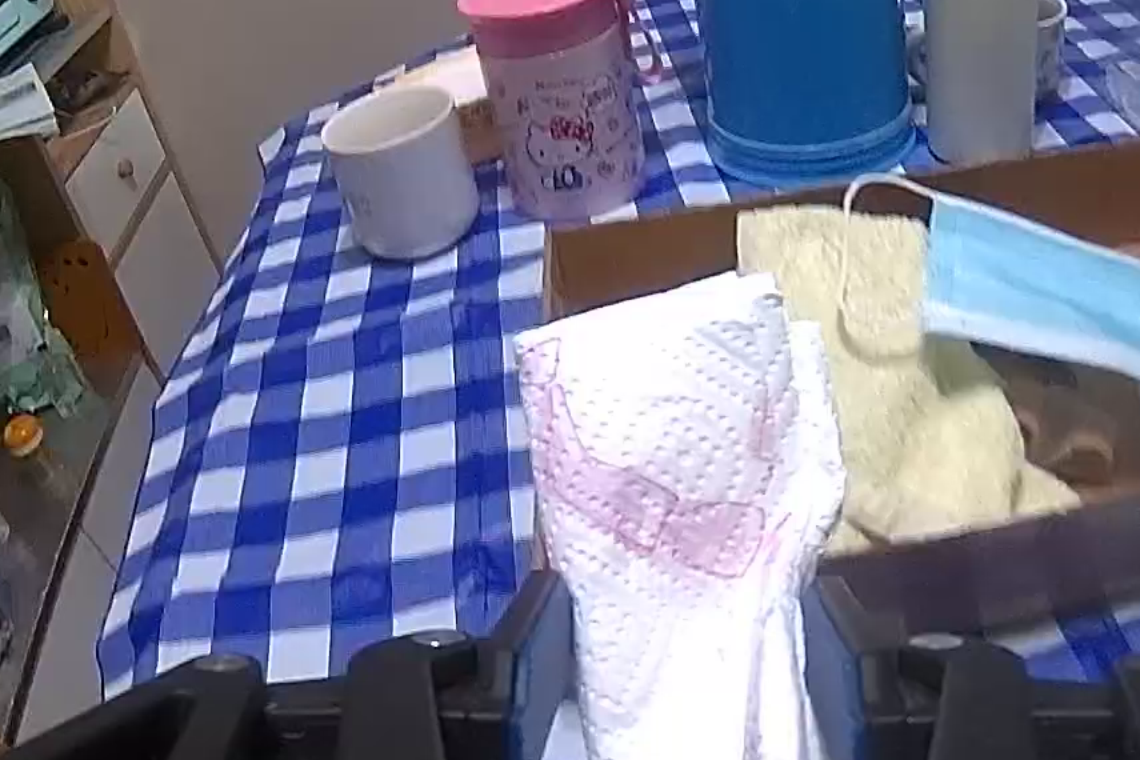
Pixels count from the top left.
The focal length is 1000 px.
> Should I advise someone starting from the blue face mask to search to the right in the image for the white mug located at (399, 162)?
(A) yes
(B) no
B
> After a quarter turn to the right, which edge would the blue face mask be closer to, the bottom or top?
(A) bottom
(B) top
A
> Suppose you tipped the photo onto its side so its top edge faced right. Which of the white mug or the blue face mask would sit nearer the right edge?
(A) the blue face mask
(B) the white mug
B
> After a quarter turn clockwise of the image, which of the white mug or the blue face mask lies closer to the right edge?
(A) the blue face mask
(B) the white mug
B
